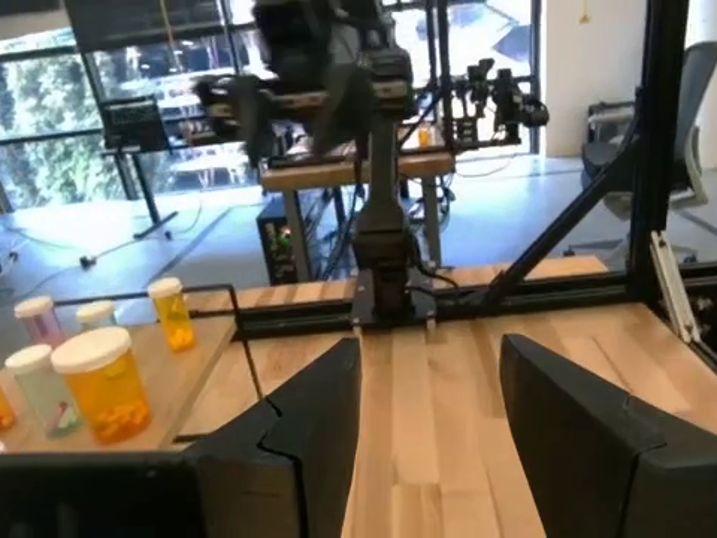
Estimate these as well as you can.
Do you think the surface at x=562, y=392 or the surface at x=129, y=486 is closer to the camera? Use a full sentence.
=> Between the surface at x=562, y=392 and the surface at x=129, y=486, the lens is nearest to the surface at x=129, y=486.
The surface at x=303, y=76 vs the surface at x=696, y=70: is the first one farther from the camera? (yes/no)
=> no
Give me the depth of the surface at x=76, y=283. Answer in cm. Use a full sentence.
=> The camera is separated from the surface at x=76, y=283 by 332.7 cm.
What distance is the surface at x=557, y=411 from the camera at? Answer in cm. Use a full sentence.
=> The range from the camera to the surface at x=557, y=411 is 7.5 cm.
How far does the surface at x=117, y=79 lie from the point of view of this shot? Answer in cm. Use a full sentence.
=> The surface at x=117, y=79 appears at a camera distance of 429.1 cm.
